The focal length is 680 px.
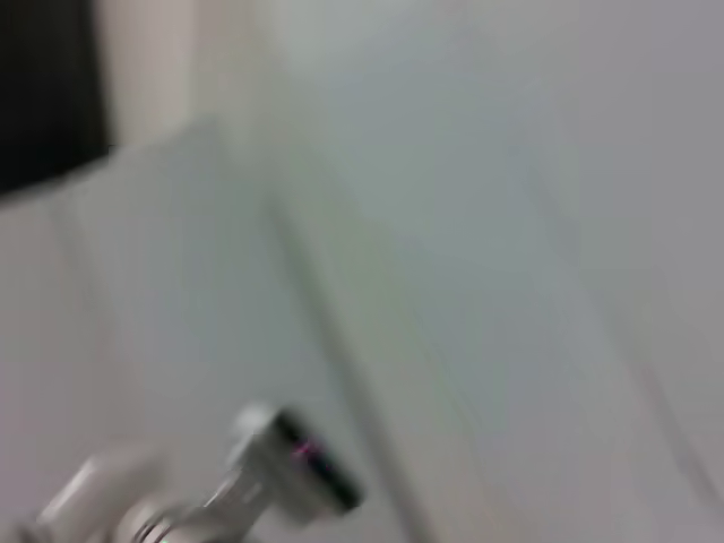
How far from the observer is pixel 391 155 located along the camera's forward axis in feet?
2.763

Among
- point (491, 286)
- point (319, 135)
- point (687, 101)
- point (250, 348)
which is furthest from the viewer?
point (250, 348)

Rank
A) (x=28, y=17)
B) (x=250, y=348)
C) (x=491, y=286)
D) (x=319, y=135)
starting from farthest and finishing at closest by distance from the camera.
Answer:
(x=28, y=17), (x=250, y=348), (x=319, y=135), (x=491, y=286)

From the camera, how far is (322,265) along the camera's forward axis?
44.79 inches

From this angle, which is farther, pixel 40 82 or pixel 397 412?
pixel 40 82

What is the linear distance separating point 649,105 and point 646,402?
0.257 m

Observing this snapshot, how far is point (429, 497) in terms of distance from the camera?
3.499 ft

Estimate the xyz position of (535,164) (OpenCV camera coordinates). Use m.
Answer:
(0.147, -0.097, 0.610)

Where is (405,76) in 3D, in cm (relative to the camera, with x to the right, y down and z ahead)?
(3.9, -21.7, 75.4)

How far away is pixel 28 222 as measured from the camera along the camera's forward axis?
1218 mm

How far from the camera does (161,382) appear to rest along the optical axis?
3.915 ft

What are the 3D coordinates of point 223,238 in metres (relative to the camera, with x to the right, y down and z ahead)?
(-0.271, -0.066, 1.272)

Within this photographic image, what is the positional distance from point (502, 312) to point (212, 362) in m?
0.644

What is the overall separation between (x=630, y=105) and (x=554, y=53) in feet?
0.272

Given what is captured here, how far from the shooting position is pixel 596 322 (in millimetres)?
612

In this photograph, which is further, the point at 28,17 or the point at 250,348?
the point at 28,17

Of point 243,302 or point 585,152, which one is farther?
point 243,302

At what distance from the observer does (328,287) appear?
1.151 meters

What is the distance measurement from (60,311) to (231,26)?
1.861 feet

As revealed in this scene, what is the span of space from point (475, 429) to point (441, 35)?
18.90 inches

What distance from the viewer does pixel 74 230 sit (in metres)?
1.232

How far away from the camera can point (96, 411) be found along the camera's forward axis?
1.166 m

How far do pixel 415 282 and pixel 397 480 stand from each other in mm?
432
